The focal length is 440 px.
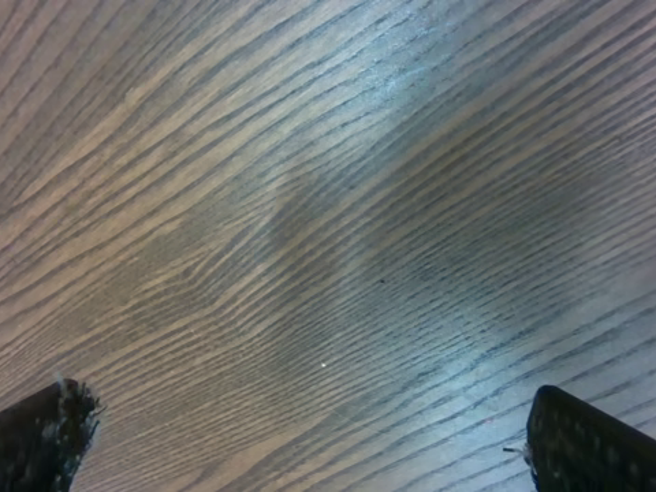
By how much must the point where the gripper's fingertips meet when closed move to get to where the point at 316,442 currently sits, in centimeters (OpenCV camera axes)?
(-0.3, 6.0, 11.8)

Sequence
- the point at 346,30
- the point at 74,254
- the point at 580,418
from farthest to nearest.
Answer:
the point at 74,254, the point at 346,30, the point at 580,418

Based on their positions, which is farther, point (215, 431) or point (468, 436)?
point (215, 431)

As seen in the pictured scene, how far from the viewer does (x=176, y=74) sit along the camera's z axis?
175 millimetres

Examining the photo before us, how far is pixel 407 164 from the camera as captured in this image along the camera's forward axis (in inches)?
6.59

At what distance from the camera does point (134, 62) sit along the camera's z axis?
177 mm

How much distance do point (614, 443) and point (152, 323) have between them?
19.3cm

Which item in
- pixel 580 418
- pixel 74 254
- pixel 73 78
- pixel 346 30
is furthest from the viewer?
pixel 74 254

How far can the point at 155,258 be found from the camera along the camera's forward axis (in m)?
0.202

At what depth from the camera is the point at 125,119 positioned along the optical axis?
0.608 feet

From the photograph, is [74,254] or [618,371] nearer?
[618,371]

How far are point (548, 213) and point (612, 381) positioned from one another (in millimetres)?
73

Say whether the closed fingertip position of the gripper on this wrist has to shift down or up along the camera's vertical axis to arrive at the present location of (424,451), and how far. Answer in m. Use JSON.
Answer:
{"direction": "down", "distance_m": 0.059}

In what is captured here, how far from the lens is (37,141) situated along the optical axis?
0.646ft

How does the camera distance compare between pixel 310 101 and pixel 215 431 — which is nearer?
pixel 310 101

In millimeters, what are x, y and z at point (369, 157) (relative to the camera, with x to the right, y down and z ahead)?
(16, -34, 169)

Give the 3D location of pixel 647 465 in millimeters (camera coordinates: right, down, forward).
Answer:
(46, 32, 65)

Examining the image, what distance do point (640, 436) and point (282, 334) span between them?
0.146 metres

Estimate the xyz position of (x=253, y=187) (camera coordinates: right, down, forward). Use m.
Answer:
(-0.031, -0.024, 0.182)

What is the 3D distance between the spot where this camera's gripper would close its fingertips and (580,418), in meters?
0.050

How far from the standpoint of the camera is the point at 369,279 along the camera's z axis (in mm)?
183

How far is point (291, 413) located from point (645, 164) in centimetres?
17.5

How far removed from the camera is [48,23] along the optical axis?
0.180m

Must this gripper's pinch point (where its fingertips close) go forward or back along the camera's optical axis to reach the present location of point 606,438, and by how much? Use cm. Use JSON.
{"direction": "back", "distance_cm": 2.2}

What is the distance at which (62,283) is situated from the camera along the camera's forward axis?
0.217m

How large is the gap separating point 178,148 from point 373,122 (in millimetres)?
82

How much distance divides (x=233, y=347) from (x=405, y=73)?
14.0 centimetres
